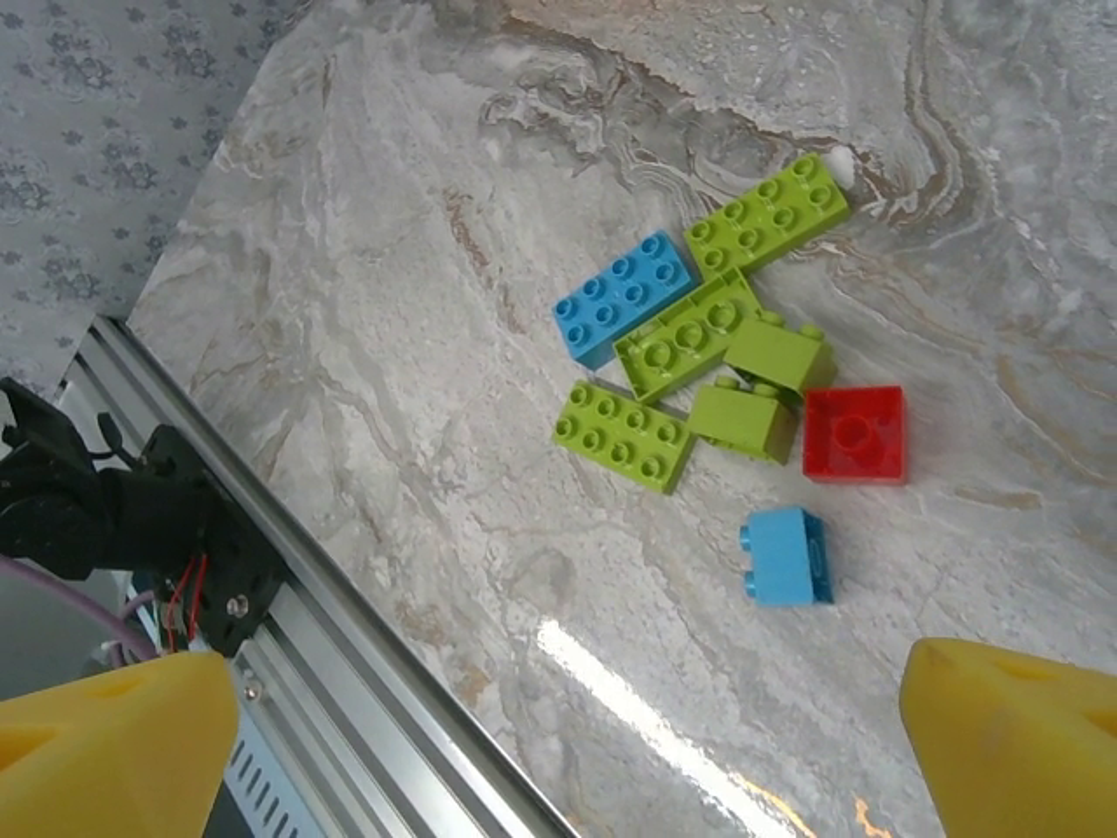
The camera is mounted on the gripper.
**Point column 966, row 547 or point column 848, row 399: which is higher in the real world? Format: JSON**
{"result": "point column 848, row 399"}

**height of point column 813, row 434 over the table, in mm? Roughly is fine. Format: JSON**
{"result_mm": 23}

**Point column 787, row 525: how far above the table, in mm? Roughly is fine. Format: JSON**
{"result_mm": 32}

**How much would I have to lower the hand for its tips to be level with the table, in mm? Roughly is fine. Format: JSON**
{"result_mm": 183}

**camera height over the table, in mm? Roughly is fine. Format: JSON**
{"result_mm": 269}

